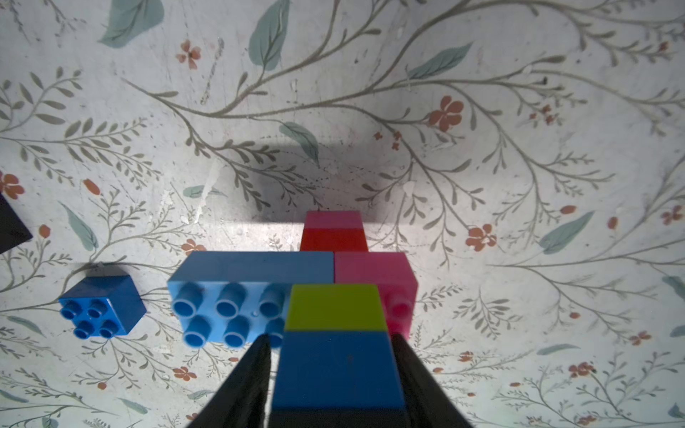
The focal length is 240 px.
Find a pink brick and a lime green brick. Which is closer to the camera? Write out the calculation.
Pink brick: pixel (319, 219), depth ≈ 13.3 cm
Lime green brick: pixel (326, 306), depth ≈ 7.9 cm
Depths: 7.9 < 13.3
Closer to the camera: lime green brick
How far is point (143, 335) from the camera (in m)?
0.184
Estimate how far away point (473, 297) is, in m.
0.168
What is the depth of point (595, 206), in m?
0.140
